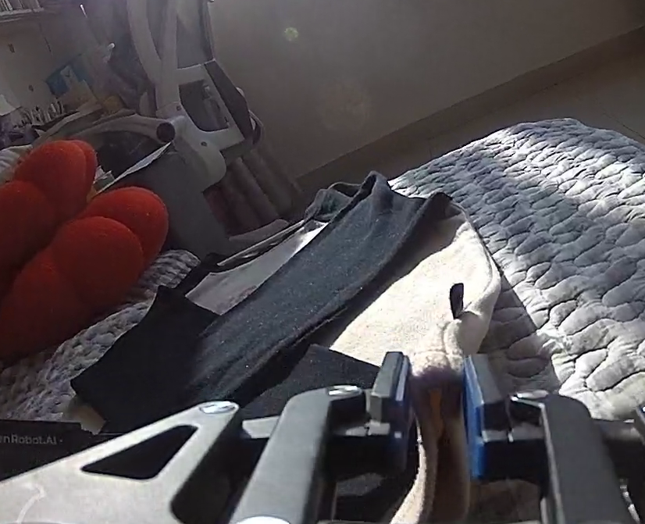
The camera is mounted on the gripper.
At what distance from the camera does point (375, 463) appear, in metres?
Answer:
around 0.09 m
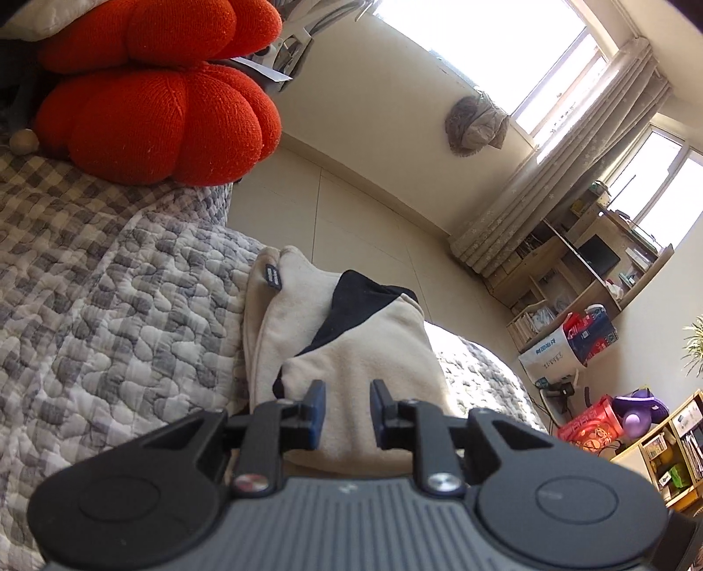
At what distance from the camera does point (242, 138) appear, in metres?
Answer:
around 0.31 m
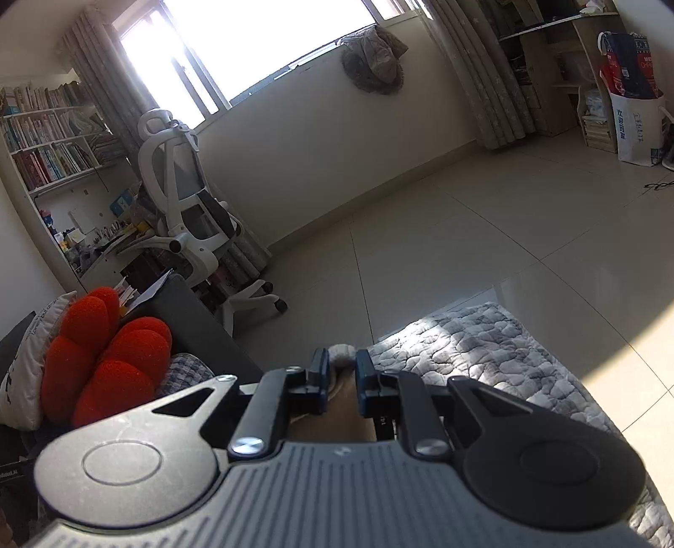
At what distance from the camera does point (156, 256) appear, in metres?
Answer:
around 1.20 m
